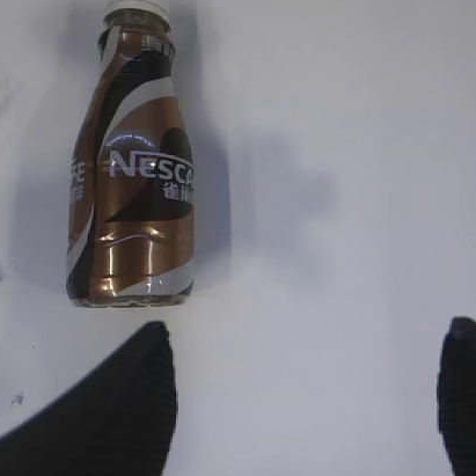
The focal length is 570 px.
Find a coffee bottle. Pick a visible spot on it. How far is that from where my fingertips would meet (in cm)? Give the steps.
Where the fingertips would meet: at (304, 335), depth ≈ 12.1 cm
Coffee bottle: at (131, 214), depth ≈ 25.4 cm
Ahead = object depth - fingertip depth = 25.4 - 12.1 = 13.3 cm
Right of the fingertips ≈ -7.9 cm
Down from the fingertips ≈ -2.6 cm
Total distance = √(ahead² + right² + down²) = √(13.3² + (-7.9)² + (-2.6)²) = 15.7 cm
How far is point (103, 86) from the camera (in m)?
0.28
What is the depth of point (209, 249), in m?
0.31
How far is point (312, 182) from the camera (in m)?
0.32
